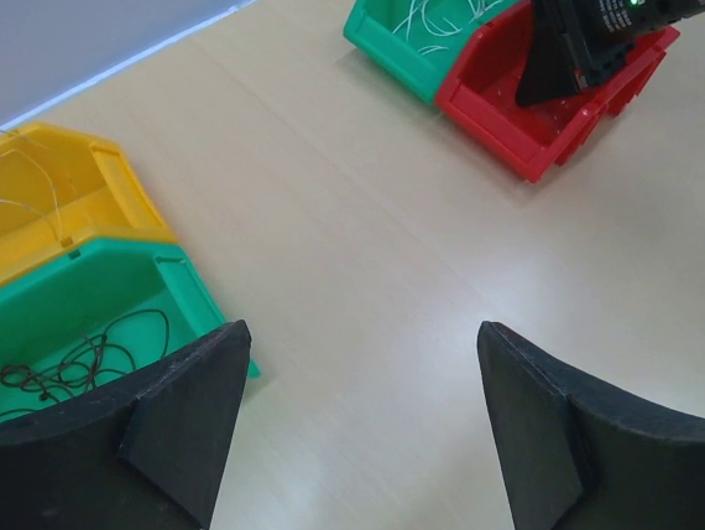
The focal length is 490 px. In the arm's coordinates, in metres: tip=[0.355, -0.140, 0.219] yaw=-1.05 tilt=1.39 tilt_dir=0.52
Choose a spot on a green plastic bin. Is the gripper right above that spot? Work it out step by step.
Green plastic bin: pixel (393, 47)
Going straight down, the gripper lands at: (374, 446)
Offset right in the image ≈ 0.017 m
Offset up in the image ≈ 0.343 m
Image right, in the arm's axes = (cos(yaw), sin(yaw)) = (cos(-1.05), sin(-1.05)) = (0.498, -0.867)
Image up, in the arm's axes = (-sin(yaw), cos(yaw)) = (0.867, 0.498)
Move = offset right × image right + offset up × image up = 0.017 × (0.498, -0.867) + 0.343 × (0.867, 0.498) = (0.306, 0.156) m
Target = tip + move = (0.355, -0.140) + (0.306, 0.156) = (0.661, 0.016) m
Distance to move = √(0.306² + 0.156²) = 0.343 m
Lined up (within 0.02 m)? 0.343 ≥ 0.02, so no
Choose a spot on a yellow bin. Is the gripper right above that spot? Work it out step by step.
Yellow bin: pixel (61, 187)
Going straight down, the gripper lands at: (374, 446)
Offset right in the image ≈ -0.253 m
Offset up in the image ≈ 0.191 m
Image right, in the arm's axes = (cos(yaw), sin(yaw)) = (cos(-1.05), sin(-1.05)) = (0.498, -0.867)
Image up, in the arm's axes = (-sin(yaw), cos(yaw)) = (0.867, 0.498)
Move = offset right × image right + offset up × image up = -0.253 × (0.498, -0.867) + 0.191 × (0.867, 0.498) = (0.040, 0.314) m
Target = tip + move = (0.355, -0.140) + (0.040, 0.314) = (0.395, 0.174) m
Distance to move = √(0.040² + 0.314²) = 0.317 m
Lined up (within 0.02 m)? 0.317 ≥ 0.02, so no
